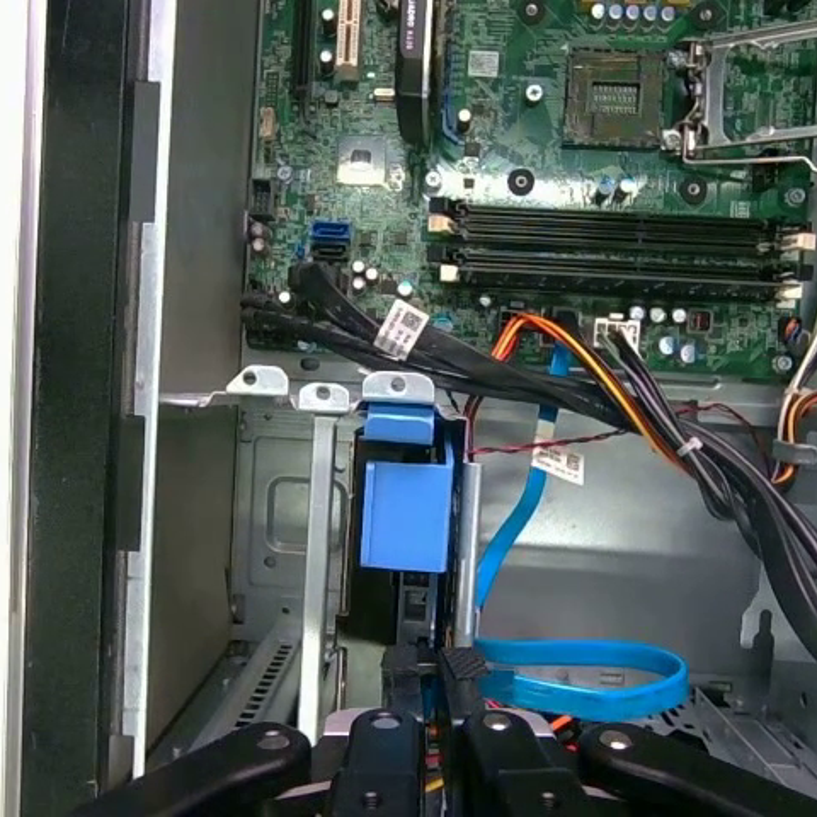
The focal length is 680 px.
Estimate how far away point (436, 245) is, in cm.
29.3
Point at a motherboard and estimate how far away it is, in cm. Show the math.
Location: (470, 154)
Edges: (255, 160), (809, 191)
Span in pixels = √((809 − 255)² + (191 − 160)²) = 555 px
Real span ≈ 24.4 cm
Depth = focal length × real span / span in pixels = 680 × 24.4 / 555 = 29.9 cm
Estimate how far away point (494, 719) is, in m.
0.119
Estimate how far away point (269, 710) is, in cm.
24.3
